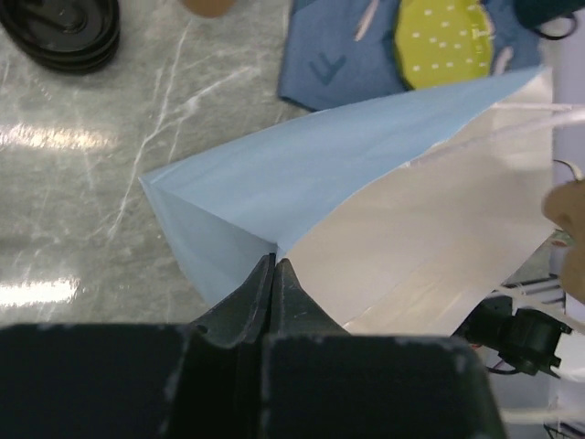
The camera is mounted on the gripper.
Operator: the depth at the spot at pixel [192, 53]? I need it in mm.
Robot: 387mm.
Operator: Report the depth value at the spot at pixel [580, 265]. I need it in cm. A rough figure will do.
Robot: 14cm.
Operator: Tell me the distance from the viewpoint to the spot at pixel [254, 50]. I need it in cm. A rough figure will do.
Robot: 42cm.
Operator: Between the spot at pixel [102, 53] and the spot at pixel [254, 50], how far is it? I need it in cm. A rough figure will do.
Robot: 17cm.
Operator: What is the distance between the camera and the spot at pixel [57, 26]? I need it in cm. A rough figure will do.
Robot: 30cm.
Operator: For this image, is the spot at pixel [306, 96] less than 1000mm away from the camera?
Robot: Yes.
